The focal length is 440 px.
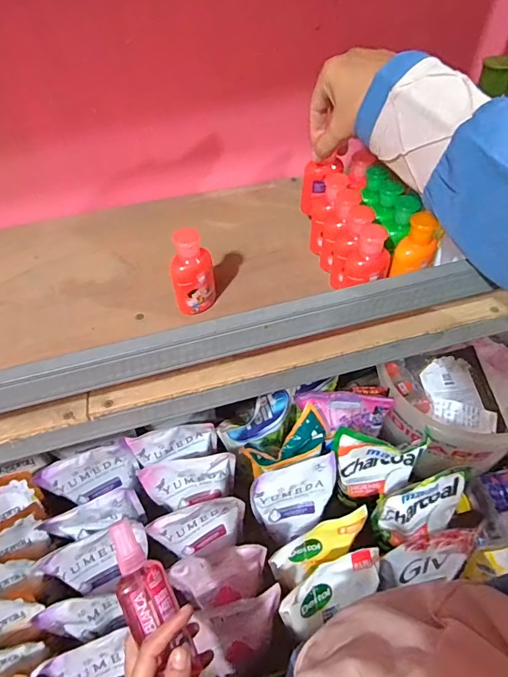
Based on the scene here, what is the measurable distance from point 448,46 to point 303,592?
2.237 feet

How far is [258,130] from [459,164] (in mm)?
307

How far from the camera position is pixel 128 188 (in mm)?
554

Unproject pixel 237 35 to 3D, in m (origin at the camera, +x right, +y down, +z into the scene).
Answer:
(-0.018, -0.325, 0.467)

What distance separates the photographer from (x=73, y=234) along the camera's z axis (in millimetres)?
535

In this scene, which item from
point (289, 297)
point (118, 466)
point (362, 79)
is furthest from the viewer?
point (118, 466)

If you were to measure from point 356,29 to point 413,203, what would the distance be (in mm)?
239

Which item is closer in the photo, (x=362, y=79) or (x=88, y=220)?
(x=362, y=79)

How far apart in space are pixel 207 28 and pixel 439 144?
29.3cm

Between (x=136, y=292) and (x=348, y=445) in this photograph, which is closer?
(x=136, y=292)

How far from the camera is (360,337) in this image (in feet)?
1.38

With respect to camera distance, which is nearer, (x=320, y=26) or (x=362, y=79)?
(x=362, y=79)

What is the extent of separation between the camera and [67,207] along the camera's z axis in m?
0.55

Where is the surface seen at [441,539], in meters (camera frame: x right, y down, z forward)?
(0.233, 0.250, 0.541)

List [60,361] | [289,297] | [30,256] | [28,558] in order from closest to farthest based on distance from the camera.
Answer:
[60,361] → [289,297] → [30,256] → [28,558]

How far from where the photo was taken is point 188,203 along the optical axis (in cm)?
57.2

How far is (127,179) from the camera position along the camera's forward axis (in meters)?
0.55

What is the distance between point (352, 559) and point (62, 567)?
0.36 m

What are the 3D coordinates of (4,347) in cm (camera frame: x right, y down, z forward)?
(-24.8, 0.9, 43.4)

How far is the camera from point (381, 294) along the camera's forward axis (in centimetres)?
35.7

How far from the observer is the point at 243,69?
1.619ft

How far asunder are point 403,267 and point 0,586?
2.086ft

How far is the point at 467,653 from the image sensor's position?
0.23 m
